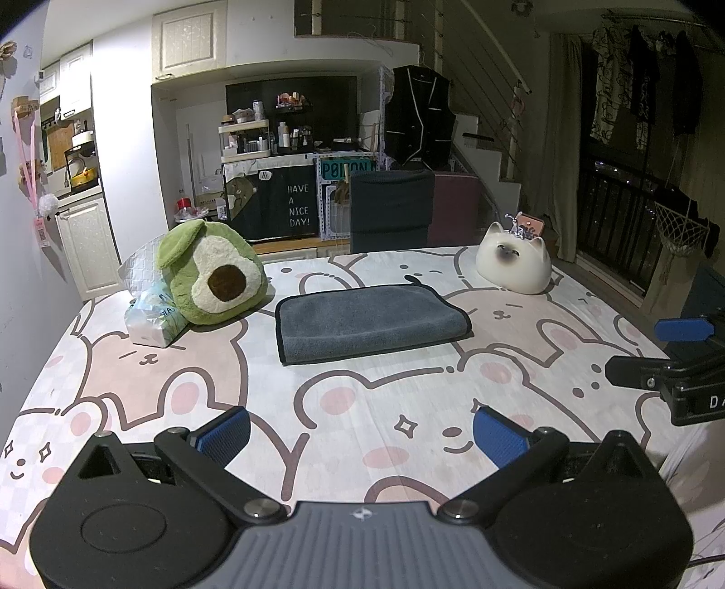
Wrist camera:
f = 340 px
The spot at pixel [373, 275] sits 71.0 centimetres from the camera.
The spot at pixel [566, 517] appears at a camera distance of 4.9 centimetres.
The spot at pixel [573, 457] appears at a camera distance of 8.2 centimetres.
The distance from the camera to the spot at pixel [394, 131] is 186.2 centimetres.
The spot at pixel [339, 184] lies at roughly 205.7 centimetres from the camera.
